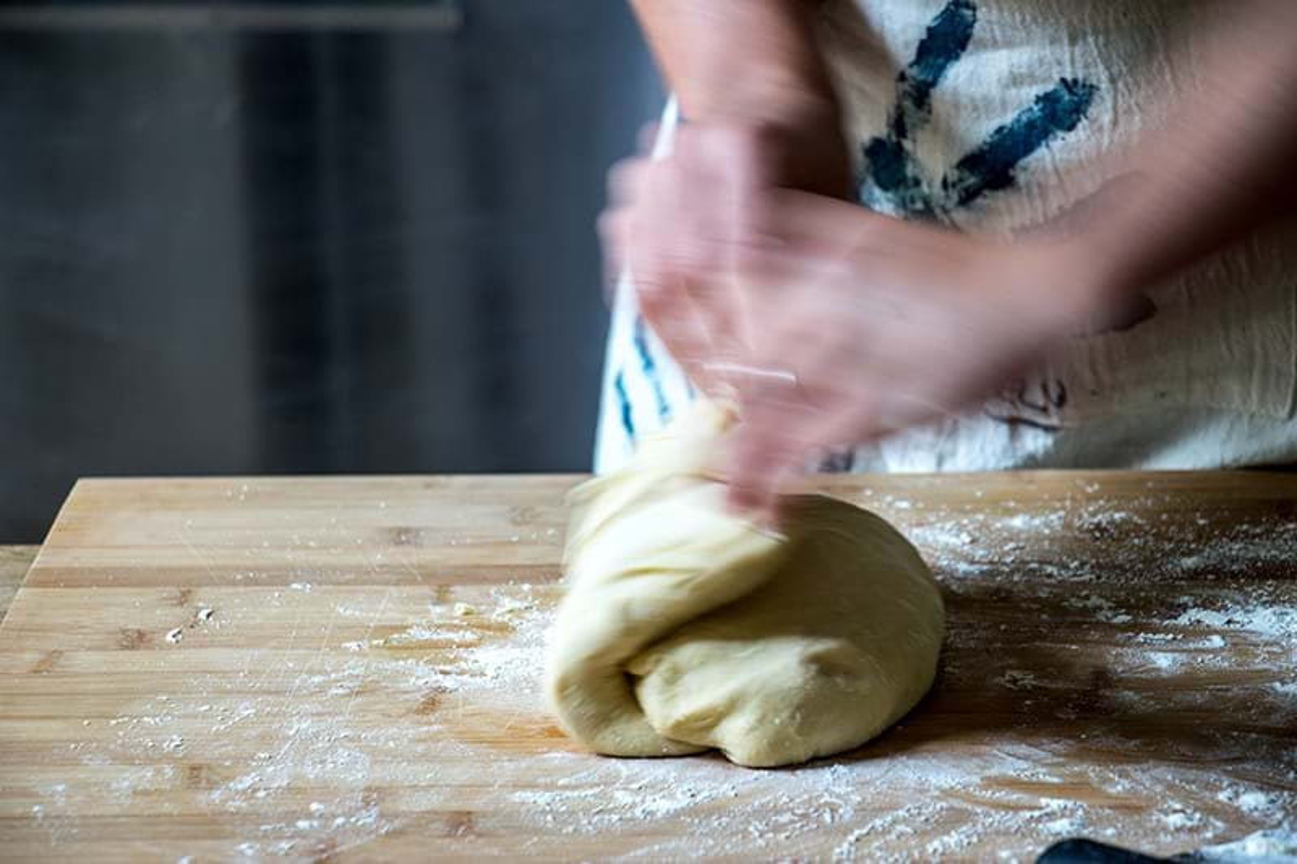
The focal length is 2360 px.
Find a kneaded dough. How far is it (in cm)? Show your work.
Position in the image: (731, 616)
Edge pixels: (569, 581), (936, 658)
Apparent size = √((936 − 569)² + (658 − 581)²) = 375 px
Actual size ≈ 18.0 cm
Distance from the camera = focal length × actual size / apparent size = 2360 × 18.0 / 375 = 113.3 cm
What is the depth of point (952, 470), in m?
1.404
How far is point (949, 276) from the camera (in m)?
1.067
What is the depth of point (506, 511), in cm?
137.0
